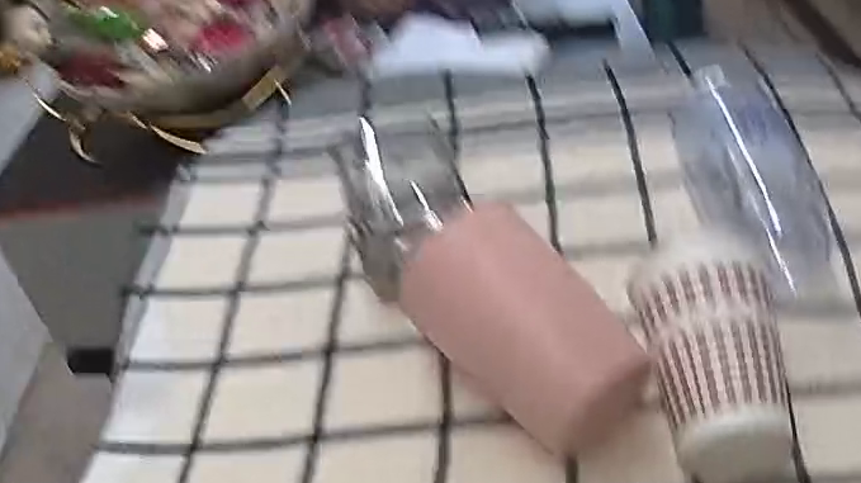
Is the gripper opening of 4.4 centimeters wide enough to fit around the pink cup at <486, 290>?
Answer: no
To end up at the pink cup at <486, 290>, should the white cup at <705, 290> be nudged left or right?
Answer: left
